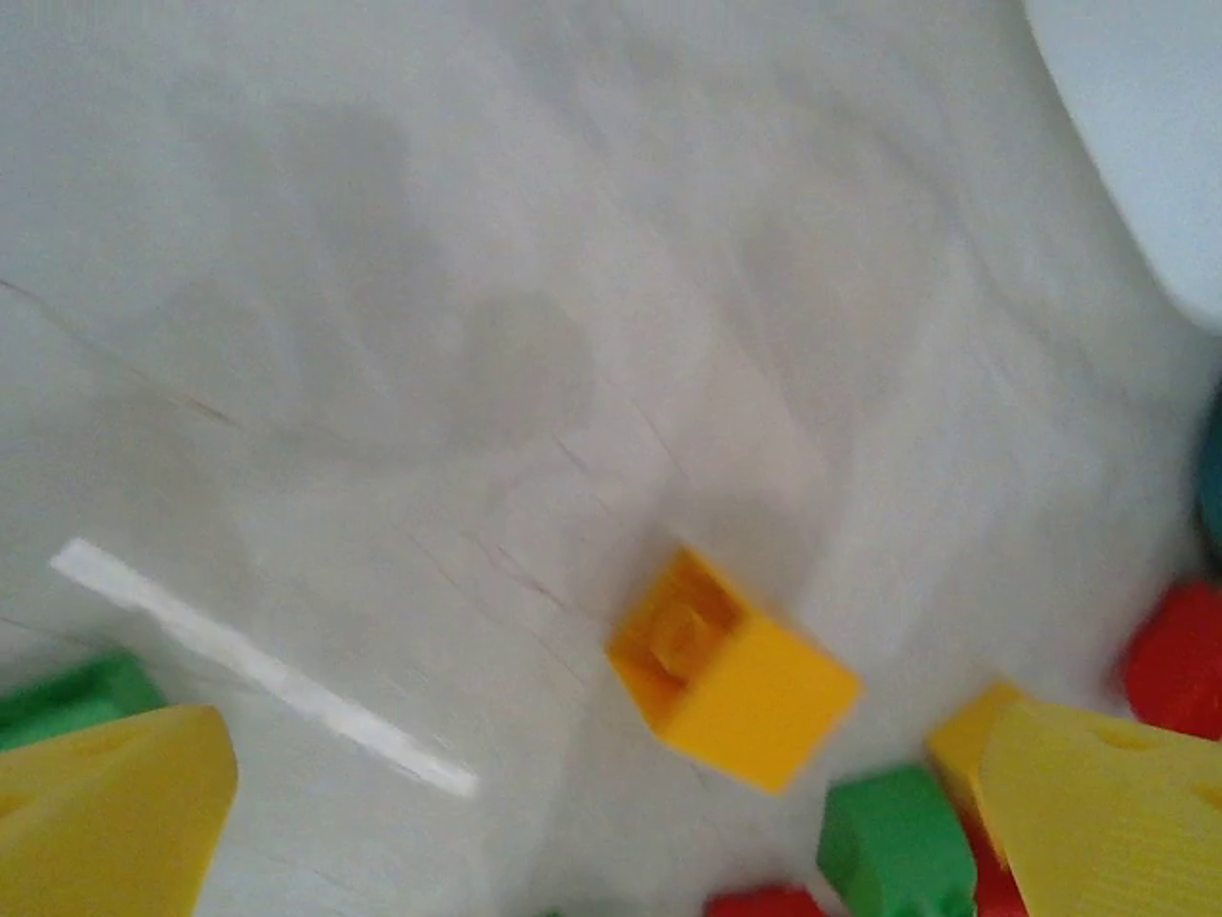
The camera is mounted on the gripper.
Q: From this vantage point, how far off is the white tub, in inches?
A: It's about 5.7 in away.
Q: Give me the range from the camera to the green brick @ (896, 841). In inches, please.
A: Depth: 8.0 in.
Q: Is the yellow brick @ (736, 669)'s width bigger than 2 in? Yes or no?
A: No.
